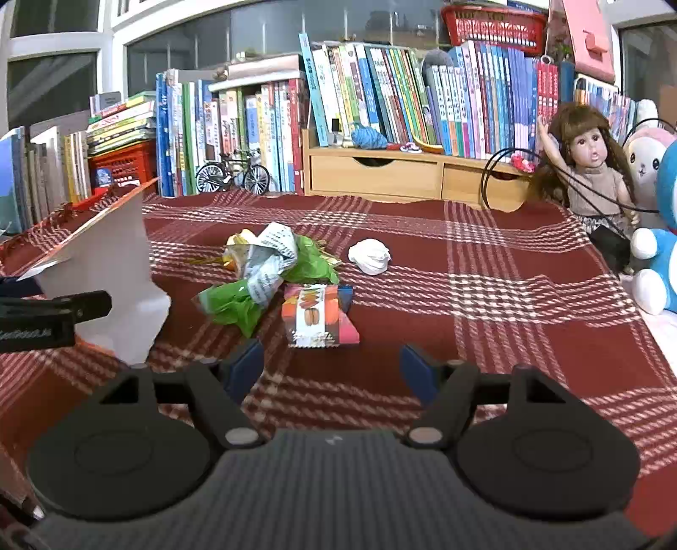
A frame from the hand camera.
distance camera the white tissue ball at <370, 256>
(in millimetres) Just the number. 300
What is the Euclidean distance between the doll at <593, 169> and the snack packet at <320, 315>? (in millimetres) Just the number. 466
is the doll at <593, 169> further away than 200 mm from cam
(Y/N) Y.
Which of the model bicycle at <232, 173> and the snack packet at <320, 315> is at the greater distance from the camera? model bicycle
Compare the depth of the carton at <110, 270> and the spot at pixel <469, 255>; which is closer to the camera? carton at <110, 270>
